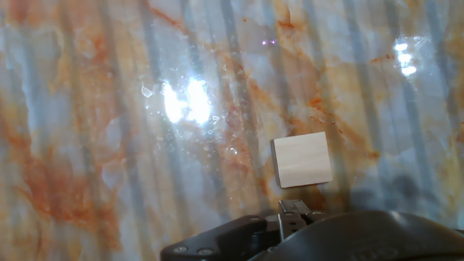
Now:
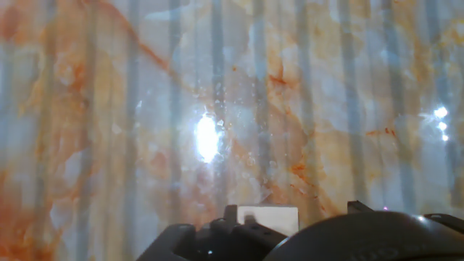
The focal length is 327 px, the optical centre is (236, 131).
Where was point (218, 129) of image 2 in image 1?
[239, 78]
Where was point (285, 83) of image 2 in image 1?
[293, 27]
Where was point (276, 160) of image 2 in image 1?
[295, 98]
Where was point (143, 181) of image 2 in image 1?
[180, 135]
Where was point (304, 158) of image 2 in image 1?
[319, 92]
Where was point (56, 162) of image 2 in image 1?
[97, 130]
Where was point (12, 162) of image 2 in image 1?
[55, 137]
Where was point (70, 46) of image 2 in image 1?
[85, 20]
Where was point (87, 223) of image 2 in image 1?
[138, 179]
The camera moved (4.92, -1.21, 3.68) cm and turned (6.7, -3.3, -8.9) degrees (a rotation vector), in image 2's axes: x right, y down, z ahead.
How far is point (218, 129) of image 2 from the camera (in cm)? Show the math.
In image 1: (239, 78)
Lens distortion: small
With the camera's turn undone = (239, 78) rotated by (-6.7, 3.3, 8.9) degrees = (263, 119)
Shift in x = 263 - 218 = 45 px
Pixels from centre = 263 - 236 = 27 px
Depth = (focal length * move right - pixels from centre * move ahead) / shift = (327 * 4.92 - 27 * 3.68) / 45 = (1608.84 - 99.36) / 45 = 1509.48 / 45 = 33.5 cm
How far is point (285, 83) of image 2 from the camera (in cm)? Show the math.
In image 1: (293, 27)
Lens distortion: small
With the camera's turn undone = (293, 27) rotated by (-6.7, 3.3, 8.9) degrees = (323, 78)
Shift in x = 323 - 285 = 38 px
Pixels from centre = 323 - 236 = 87 px
Depth = (focal length * move right - pixels from centre * move ahead) / shift = (327 * 4.92 - 87 * 3.68) / 38 = (1608.84 - 320.16) / 38 = 1288.68 / 38 = 33.9 cm
